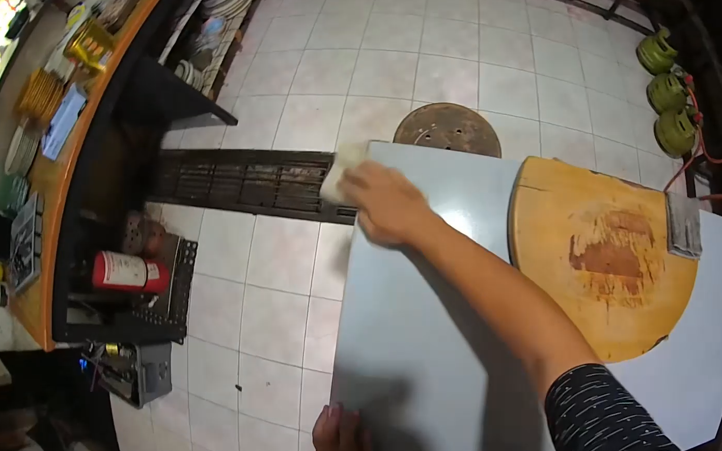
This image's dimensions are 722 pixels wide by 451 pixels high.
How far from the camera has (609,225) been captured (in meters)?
0.403

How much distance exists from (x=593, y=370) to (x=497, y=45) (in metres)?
1.509

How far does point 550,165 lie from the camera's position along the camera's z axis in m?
0.447

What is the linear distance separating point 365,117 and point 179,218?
98.7cm

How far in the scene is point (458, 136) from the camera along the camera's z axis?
77.0cm

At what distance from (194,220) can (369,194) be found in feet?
3.897

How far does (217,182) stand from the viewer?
1416 millimetres

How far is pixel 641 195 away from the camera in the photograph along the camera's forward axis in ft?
1.301

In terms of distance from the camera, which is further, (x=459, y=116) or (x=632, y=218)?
(x=459, y=116)

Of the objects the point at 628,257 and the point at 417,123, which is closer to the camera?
the point at 628,257

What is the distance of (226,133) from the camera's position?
1.391m

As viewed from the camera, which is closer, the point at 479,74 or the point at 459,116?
the point at 459,116

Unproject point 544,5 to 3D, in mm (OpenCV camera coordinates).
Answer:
(981, -1277, 1262)

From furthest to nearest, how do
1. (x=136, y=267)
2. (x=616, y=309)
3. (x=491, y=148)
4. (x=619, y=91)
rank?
(x=619, y=91)
(x=136, y=267)
(x=491, y=148)
(x=616, y=309)

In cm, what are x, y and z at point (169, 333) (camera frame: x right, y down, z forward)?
(-92.1, 49.0, 124.2)

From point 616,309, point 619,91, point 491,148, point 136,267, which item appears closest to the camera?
point 616,309

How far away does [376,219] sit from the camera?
439 millimetres

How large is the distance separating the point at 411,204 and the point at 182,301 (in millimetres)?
1264

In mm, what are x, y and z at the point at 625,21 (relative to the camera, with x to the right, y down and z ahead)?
(1547, -1300, 1131)

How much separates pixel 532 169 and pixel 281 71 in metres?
1.335

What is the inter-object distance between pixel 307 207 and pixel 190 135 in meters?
0.752

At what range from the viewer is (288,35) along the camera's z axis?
4.730 feet

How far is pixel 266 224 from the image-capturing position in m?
1.295
